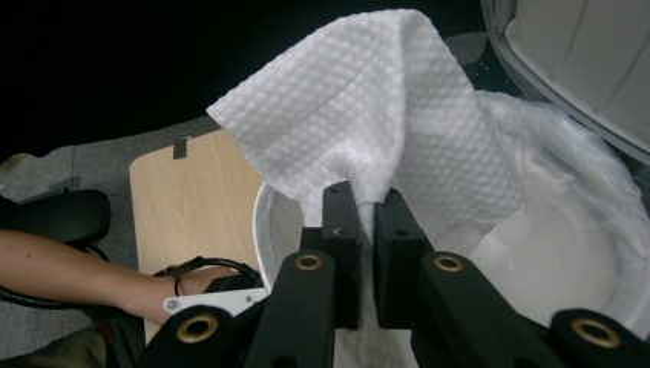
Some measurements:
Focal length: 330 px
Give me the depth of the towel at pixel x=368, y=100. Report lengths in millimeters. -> roughly 107 millimeters
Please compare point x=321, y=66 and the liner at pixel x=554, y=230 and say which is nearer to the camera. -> point x=321, y=66
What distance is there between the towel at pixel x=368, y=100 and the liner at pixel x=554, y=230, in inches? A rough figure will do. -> roughly 8 inches
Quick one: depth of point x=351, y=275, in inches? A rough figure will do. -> roughly 3 inches
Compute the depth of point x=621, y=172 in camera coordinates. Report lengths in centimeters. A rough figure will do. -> roughly 19 centimeters
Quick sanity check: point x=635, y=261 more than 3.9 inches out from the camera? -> yep
